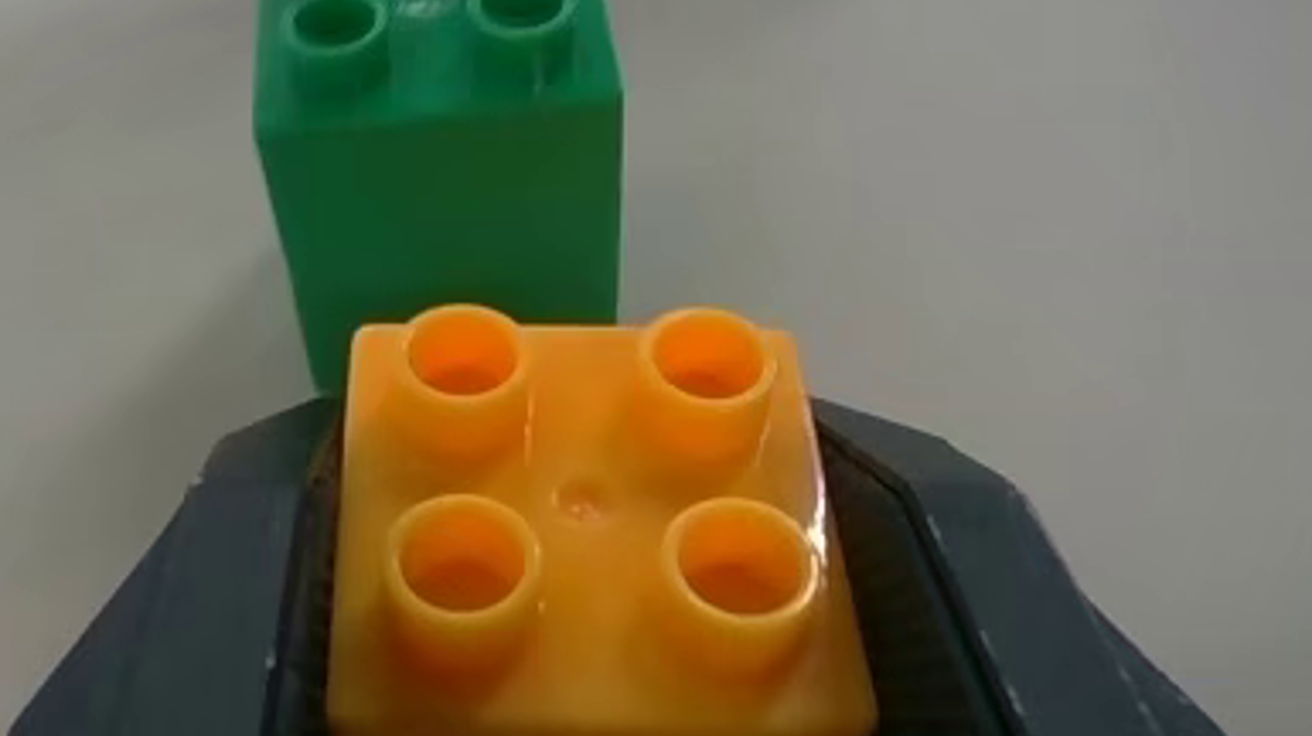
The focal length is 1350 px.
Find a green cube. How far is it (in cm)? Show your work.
Location: (437, 117)
Edge pixels: (259, 153), (617, 82)
Span in pixels = √((617 - 259)² + (153 - 82)²) = 365 px
Physical span ≈ 2.9 cm
Distance from the camera = focal length · physical span / span in pixels = 1350 · 2.9 / 365 = 10.7 cm
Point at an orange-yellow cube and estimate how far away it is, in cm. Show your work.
Location: (601, 690)
Edge pixels: (335, 633), (853, 633)
Span in pixels = 853 - 335 = 518 px
Physical span ≈ 3.0 cm
Distance from the camera = focal length · physical span / span in pixels = 1350 · 3.0 / 518 = 7.8 cm
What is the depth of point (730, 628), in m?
0.072
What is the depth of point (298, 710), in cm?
6.7
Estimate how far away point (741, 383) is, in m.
0.089
